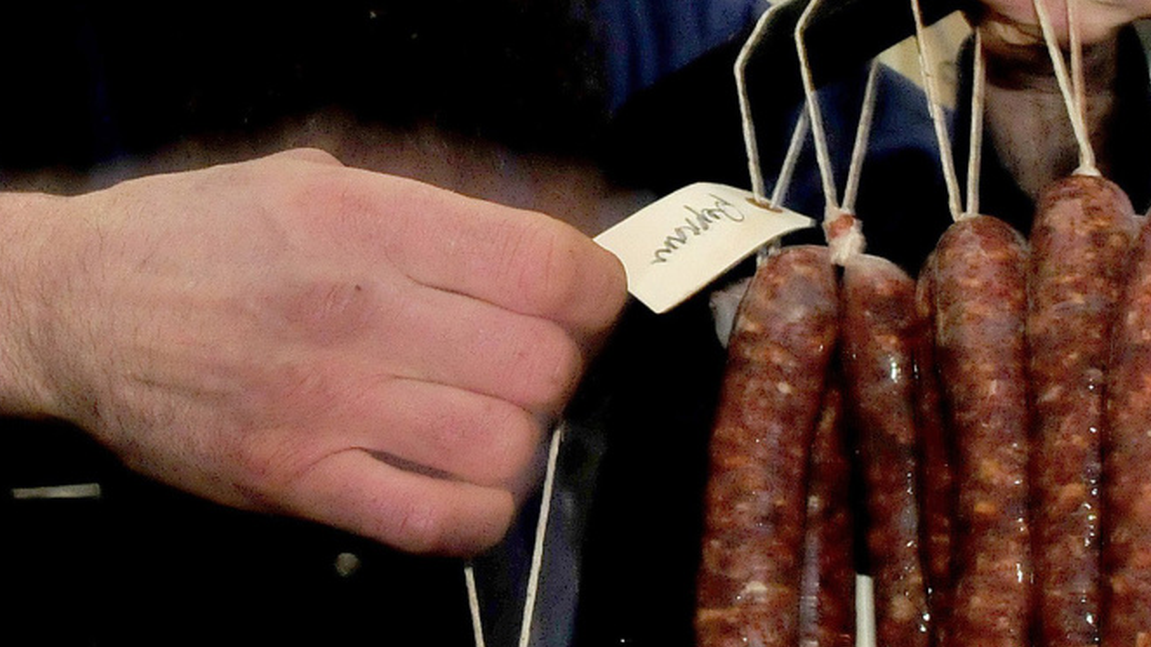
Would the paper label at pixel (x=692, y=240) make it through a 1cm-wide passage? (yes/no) No
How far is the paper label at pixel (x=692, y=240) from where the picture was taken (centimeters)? Approx. 34.7cm
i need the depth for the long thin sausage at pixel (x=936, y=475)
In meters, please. Approx. 0.351m
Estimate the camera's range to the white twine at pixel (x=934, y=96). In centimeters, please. Approx. 36.0cm
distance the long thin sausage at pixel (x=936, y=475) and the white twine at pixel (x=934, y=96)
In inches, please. Approx. 3.7in
